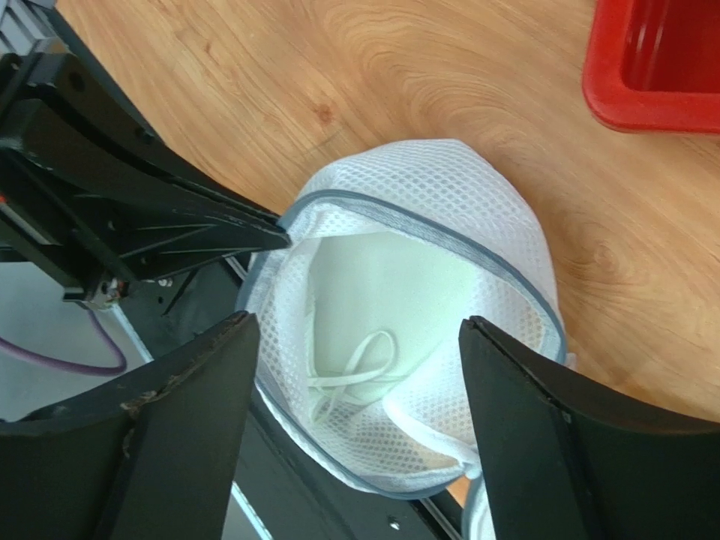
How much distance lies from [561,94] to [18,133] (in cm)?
25.2

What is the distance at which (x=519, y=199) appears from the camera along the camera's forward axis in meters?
0.234

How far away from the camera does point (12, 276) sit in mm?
546

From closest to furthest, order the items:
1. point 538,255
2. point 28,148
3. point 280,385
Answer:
point 28,148, point 538,255, point 280,385

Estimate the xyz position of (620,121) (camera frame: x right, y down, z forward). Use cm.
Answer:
(9.8, -5.6, 18.1)

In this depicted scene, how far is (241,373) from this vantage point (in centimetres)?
13.3

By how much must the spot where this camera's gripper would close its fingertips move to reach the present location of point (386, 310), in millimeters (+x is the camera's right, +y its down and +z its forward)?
(17, 7, 133)

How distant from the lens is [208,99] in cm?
39.0

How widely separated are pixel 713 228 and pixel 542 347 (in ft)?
0.328

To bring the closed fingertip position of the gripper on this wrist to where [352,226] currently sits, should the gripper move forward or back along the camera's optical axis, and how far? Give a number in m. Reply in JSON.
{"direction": "forward", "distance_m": 0.080}

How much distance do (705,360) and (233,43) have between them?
0.374m

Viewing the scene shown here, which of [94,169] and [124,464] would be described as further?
[94,169]

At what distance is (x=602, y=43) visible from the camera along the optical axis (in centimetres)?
18.2

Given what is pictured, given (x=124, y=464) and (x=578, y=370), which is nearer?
(x=124, y=464)

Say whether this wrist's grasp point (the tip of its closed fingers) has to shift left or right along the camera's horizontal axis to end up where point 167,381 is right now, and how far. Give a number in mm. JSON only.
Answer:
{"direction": "left", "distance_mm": 36}

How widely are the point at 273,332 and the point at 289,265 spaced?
3.6cm

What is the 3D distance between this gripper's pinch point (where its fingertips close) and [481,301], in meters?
0.112

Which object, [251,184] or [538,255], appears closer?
[538,255]

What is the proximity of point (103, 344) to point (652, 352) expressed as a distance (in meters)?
0.457

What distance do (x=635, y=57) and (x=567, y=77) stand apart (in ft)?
0.239

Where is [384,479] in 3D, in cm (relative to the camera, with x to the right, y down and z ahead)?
(1.3, 11.0, 25.3)

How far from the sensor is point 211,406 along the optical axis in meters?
0.107

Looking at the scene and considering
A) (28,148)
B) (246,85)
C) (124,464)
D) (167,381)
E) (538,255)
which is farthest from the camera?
(246,85)

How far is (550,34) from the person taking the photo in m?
0.264

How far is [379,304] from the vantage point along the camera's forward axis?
0.284m

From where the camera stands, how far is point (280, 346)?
25.4 cm

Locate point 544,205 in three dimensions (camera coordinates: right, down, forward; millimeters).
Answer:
(103, -36, 269)
